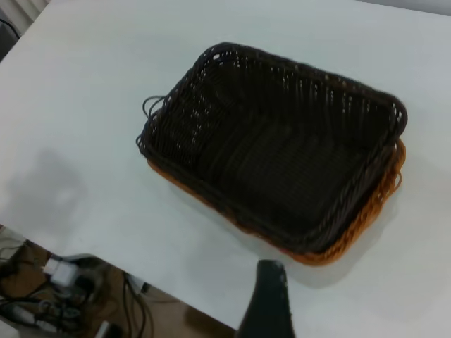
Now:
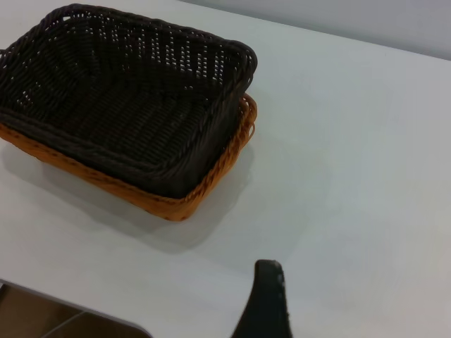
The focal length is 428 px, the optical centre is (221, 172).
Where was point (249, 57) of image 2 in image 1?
[399, 113]
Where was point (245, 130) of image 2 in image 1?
[390, 179]
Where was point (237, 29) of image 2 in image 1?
[390, 35]
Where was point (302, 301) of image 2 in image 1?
out of view
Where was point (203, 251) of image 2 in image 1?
[342, 293]
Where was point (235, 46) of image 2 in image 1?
[382, 99]
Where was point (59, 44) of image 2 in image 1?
[211, 80]
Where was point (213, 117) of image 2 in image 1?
[354, 187]
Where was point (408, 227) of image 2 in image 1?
out of view
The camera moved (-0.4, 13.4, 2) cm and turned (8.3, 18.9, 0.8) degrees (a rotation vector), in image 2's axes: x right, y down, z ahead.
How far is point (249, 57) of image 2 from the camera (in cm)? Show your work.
Same point in image 1: (399, 113)
Lens distortion: small
With the camera's turn undone = (399, 113) rotated by (-8.3, -18.9, -0.8) degrees = (247, 177)
Shift in y = 177 - 57 = 120 px
Pixels from centre = 177 - 172 = 5 px
Depth = (focal length * move down - pixels from centre * move ahead) / shift = (428 * 13.4 - 5 * 2) / 120 = (5735.2 - 10) / 120 = 5725.2 / 120 = 47.7 cm
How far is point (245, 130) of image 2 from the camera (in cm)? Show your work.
Same point in image 1: (390, 179)
Lens distortion: small
With the camera's turn undone = (390, 179) rotated by (-8.3, -18.9, -0.8) degrees = (242, 238)
Shift in y = 238 - 130 = 108 px
Pixels from centre = 238 - 172 = 66 px
Depth = (focal length * move down - pixels from centre * move ahead) / shift = (428 * 13.4 - 66 * 2) / 108 = (5735.2 - 132) / 108 = 5603.2 / 108 = 51.9 cm
